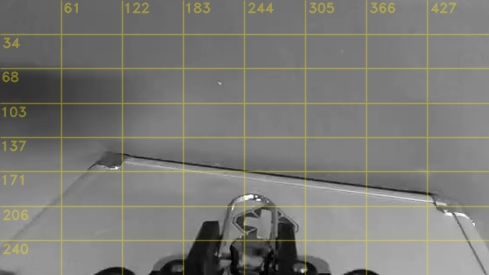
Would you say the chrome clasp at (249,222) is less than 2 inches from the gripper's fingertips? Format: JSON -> {"result": true}
